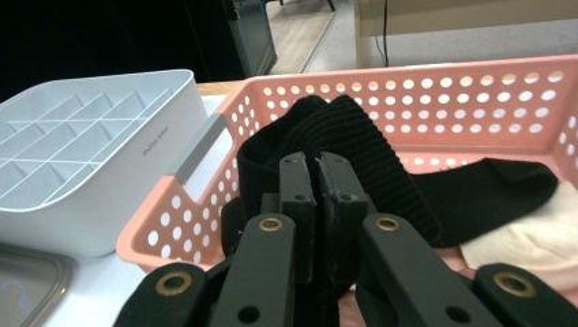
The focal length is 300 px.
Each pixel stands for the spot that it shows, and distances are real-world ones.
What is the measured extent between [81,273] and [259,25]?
1.82m

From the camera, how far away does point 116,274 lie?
0.843ft

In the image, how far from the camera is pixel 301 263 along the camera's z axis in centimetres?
8.0

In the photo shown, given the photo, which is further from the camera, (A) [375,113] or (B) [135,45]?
(B) [135,45]

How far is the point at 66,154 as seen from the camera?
33.5 centimetres

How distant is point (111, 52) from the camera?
1307 mm

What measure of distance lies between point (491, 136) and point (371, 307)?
0.867 ft

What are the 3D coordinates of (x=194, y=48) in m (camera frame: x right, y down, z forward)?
(-0.436, -0.534, 1.371)

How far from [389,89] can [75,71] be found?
1390 millimetres

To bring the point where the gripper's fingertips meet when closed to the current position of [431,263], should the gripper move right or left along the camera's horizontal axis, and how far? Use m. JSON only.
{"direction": "right", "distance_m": 0.020}

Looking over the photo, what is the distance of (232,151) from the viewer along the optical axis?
27.6 centimetres

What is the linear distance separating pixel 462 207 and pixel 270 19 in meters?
3.38

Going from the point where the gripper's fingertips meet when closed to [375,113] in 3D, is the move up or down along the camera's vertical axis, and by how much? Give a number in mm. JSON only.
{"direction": "up", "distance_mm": 55}

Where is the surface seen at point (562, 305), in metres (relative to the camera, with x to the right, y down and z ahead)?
(0.047, 0.024, 0.050)

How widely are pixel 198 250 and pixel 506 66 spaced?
0.28m

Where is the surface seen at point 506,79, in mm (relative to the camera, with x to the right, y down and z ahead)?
(176, -67, 237)

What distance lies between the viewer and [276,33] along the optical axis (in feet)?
9.15

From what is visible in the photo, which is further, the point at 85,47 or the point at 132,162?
the point at 85,47

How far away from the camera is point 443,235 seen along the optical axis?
208 millimetres

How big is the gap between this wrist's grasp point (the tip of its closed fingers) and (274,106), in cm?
21.3

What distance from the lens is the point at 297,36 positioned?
2591 millimetres

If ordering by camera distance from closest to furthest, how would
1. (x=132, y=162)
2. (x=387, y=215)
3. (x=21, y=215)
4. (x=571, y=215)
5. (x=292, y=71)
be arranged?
1. (x=387, y=215)
2. (x=571, y=215)
3. (x=21, y=215)
4. (x=132, y=162)
5. (x=292, y=71)

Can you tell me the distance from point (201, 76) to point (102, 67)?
42.4 centimetres

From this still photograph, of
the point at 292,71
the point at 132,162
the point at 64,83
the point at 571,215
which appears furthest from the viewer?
the point at 292,71

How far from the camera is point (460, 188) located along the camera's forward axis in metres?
0.24

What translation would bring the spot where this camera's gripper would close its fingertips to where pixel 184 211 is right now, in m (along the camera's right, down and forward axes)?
(-0.084, 0.029, 0.103)

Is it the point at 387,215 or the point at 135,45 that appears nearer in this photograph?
the point at 387,215
